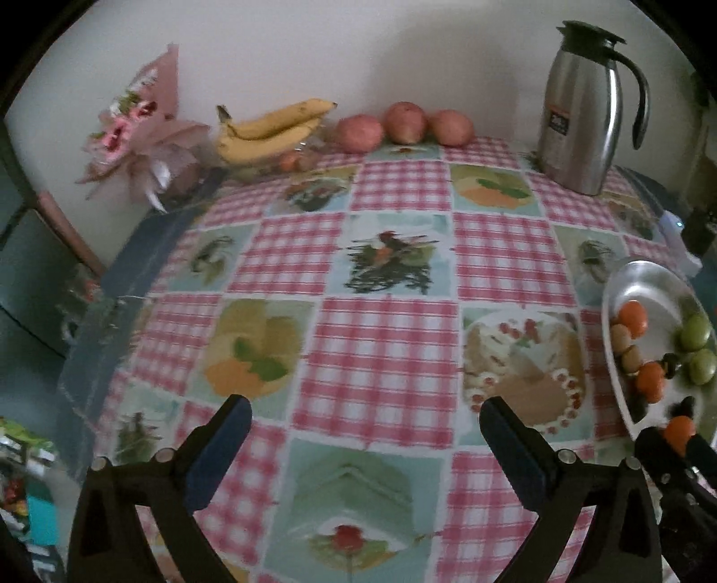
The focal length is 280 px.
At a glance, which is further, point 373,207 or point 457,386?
point 373,207

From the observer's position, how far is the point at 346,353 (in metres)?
0.224

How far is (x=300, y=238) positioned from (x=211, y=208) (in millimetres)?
236

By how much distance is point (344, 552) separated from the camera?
137mm

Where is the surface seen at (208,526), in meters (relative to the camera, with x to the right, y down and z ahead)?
(-0.128, 0.174, 0.150)

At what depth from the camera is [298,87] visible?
36.1 centimetres

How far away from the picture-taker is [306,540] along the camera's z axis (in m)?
0.145

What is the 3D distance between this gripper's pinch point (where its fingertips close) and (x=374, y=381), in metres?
0.079

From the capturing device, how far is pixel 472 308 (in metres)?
0.224

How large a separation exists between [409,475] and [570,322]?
0.190 meters

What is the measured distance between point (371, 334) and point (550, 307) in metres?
0.166

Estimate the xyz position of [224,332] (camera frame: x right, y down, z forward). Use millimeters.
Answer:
(-142, 18, 257)

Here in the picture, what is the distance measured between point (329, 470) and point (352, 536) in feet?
0.175

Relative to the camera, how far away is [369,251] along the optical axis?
27.9cm

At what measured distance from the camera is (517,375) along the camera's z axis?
0.616 ft

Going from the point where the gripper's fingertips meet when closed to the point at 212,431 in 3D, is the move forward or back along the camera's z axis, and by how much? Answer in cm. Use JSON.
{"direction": "back", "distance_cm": 5.5}

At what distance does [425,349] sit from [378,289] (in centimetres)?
7.2

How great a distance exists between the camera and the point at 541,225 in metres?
0.260

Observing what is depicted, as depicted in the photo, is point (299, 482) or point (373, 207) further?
point (373, 207)

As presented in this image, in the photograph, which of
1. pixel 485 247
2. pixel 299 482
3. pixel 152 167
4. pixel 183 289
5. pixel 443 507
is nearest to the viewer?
pixel 443 507

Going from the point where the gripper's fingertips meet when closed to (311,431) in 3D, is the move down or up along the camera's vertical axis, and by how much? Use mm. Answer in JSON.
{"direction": "down", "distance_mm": 53}

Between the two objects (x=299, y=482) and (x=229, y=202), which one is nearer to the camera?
(x=299, y=482)

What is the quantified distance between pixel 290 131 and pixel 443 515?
511 mm

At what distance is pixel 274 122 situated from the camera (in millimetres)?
361

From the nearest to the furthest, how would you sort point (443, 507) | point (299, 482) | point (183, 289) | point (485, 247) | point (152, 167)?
point (443, 507), point (299, 482), point (485, 247), point (183, 289), point (152, 167)

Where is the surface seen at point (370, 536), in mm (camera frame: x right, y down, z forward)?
(5, 150, 143)

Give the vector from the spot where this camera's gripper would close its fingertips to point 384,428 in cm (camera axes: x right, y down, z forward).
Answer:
(1.6, 4.7, 5.6)
